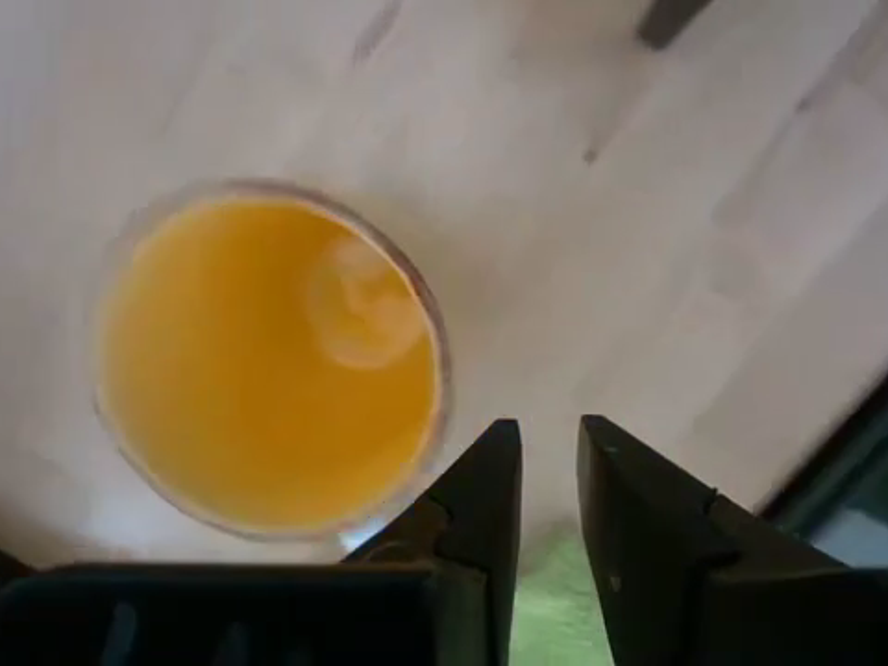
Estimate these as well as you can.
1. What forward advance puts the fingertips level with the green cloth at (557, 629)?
8.7 centimetres.
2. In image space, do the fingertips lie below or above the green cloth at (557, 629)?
Above.
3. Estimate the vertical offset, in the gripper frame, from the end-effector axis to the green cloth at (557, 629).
13.4 centimetres down.
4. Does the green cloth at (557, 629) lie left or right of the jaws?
Right.
